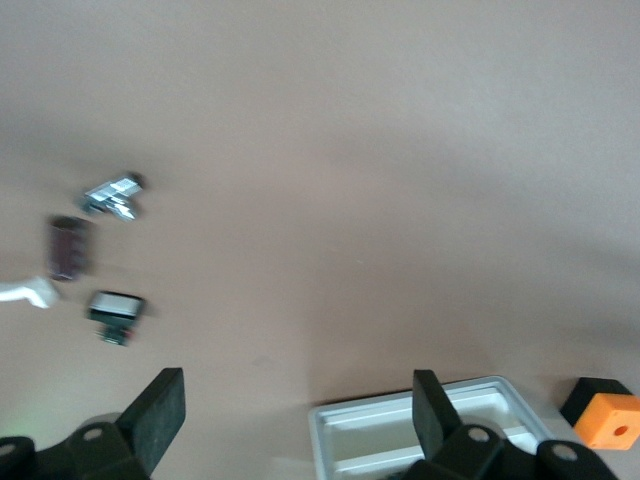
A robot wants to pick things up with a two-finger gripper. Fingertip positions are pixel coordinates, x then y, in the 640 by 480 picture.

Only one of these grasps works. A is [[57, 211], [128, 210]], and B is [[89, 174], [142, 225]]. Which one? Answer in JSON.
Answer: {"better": "B", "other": "finger_hits_object"}

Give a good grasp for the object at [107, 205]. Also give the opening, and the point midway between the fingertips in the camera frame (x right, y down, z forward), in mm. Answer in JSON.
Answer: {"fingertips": [[92, 174], [144, 221]], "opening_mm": 64, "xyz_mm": [-202, -45, 381]}

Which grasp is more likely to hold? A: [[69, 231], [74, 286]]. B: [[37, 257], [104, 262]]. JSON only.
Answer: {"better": "B", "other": "finger_hits_object"}

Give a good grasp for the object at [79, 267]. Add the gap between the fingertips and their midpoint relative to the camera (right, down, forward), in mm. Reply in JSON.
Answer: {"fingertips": [[46, 244], [97, 250]], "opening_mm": 48, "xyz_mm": [-258, 3, 394]}

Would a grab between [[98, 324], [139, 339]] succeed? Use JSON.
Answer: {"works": true}

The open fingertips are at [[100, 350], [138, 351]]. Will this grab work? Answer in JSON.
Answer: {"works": false, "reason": "misses"}

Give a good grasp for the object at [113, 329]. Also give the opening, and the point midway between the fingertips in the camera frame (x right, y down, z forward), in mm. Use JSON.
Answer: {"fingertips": [[75, 295], [158, 320]], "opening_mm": 89, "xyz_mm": [-228, 72, 429]}

